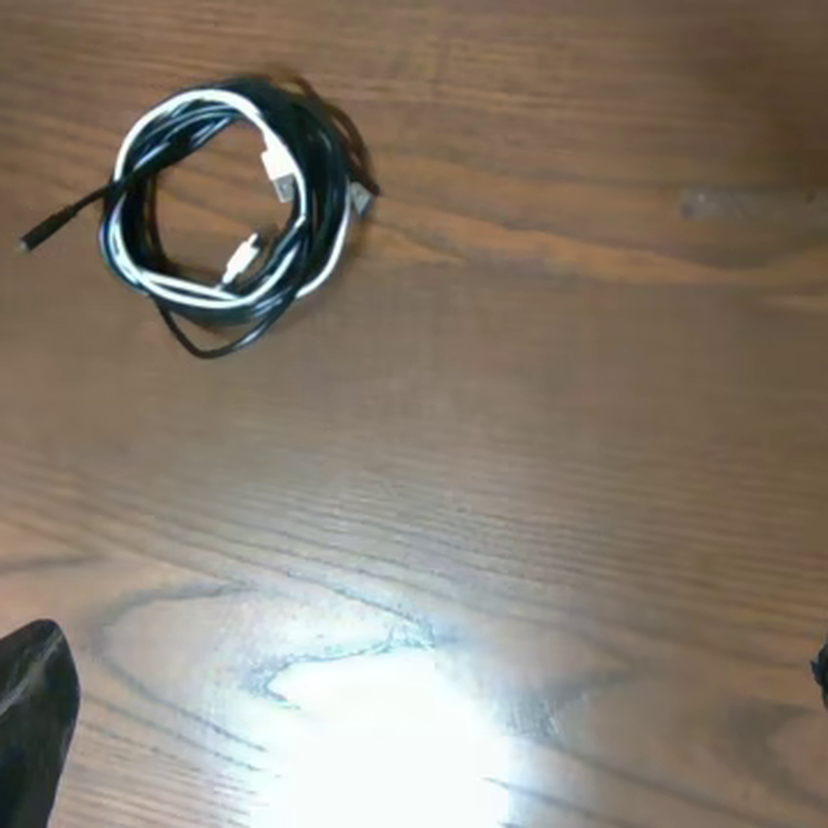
**Question:** What is the lateral distance, with direction, from the gripper tips to the coil at (44, 231)?
1) right by 21.3 cm 2) left by 21.3 cm
**Answer:** 2)

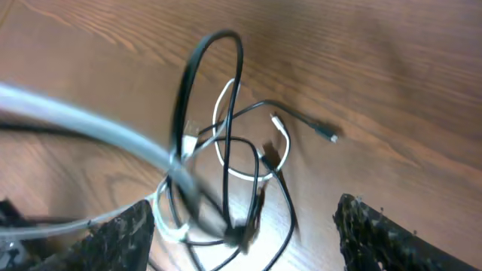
**Question:** What is the lateral distance, with direction, from the gripper tips to the plug at (325, 135)?
1) right by 10.2 cm 2) left by 10.2 cm
**Answer:** 1)

